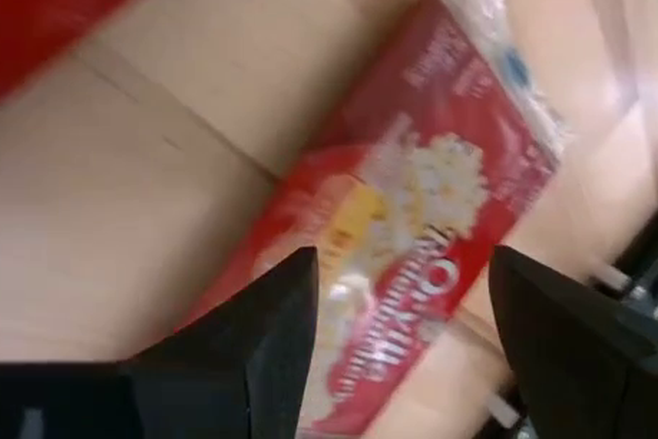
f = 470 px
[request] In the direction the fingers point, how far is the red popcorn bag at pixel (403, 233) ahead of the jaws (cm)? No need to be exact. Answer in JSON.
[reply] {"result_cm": 4}
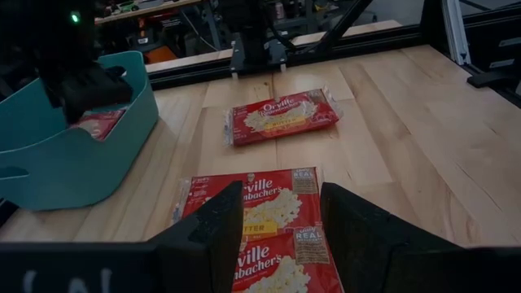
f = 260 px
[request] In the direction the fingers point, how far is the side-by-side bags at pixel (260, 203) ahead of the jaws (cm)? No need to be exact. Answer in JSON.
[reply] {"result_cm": 16}
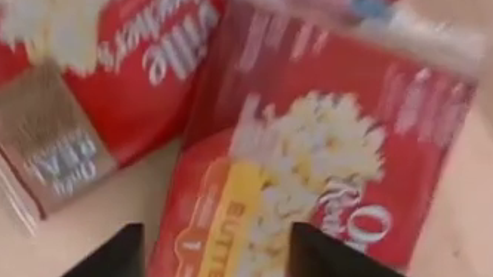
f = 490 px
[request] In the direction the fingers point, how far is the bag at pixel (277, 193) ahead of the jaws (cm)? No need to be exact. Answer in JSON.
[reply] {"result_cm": 5}
